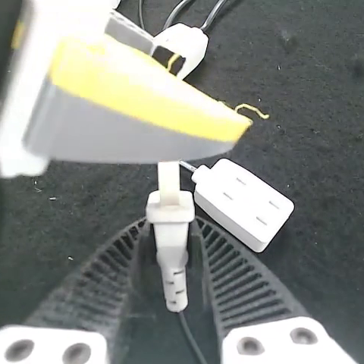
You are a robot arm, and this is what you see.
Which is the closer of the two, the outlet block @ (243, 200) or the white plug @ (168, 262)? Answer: The white plug, it seems.
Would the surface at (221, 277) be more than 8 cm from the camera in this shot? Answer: yes
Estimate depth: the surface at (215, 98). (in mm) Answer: The depth is 235 mm.
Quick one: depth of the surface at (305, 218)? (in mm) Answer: The depth is 197 mm.
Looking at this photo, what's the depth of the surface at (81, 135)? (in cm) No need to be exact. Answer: The camera is 6 cm from the surface at (81, 135).
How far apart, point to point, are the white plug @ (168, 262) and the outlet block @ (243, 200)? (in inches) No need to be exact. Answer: roughly 3 in
